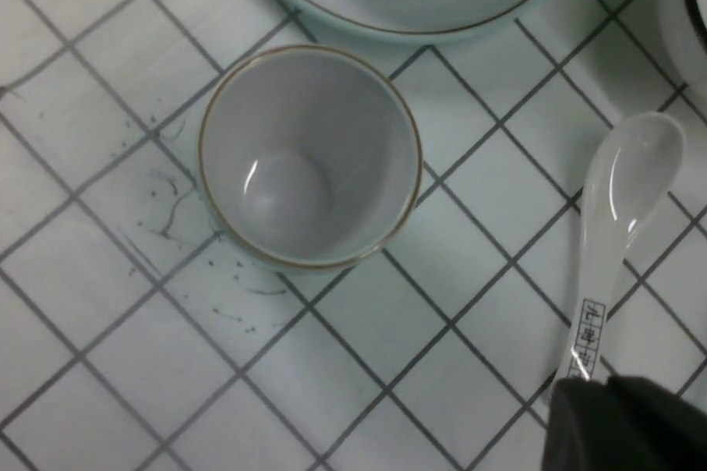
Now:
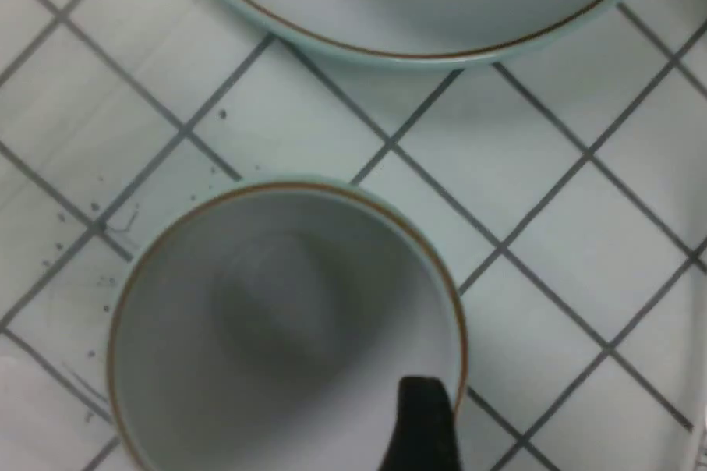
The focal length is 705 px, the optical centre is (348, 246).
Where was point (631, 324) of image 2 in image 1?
[528, 245]
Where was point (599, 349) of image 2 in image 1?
[505, 262]
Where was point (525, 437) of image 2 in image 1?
[453, 321]
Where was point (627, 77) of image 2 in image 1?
[527, 75]
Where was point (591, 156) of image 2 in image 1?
[501, 125]
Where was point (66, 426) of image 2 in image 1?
[112, 277]
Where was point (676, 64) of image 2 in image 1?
[560, 70]
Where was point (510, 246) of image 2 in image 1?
[445, 181]
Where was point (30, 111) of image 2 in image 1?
[116, 48]
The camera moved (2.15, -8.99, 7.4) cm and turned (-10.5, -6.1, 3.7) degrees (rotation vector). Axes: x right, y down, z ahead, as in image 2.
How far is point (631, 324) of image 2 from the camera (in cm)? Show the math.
Match in image 1: (528, 245)
Lens distortion: small
Corrected for the turn = (528, 245) rotated by (10.5, 6.1, -3.7) degrees = (610, 97)
Disparity in y = 97 - 324 = -227 px
Pixels from centre = 97 - 246 = -149 px
Depth = (focal length × move down - pixels from centre × move ahead) / disparity = (705 × (-8.99) - (-149) × 7.4) / (-227) = (-6337.95 - (-1102.6)) / (-227) = -5235.35 / (-227) = 23.1 cm
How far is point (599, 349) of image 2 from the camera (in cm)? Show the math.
Match in image 1: (505, 262)
Lens distortion: small
Corrected for the turn = (505, 262) rotated by (10.5, 6.1, -3.7) degrees = (586, 117)
Disparity in y = 117 - 349 = -232 px
Pixels from centre = 117 - 246 = -129 px
Depth = (focal length × move down - pixels from centre × move ahead) / disparity = (705 × (-8.99) - (-129) × 7.4) / (-232) = (-6337.95 - (-954.6)) / (-232) = -5383.35 / (-232) = 23.2 cm
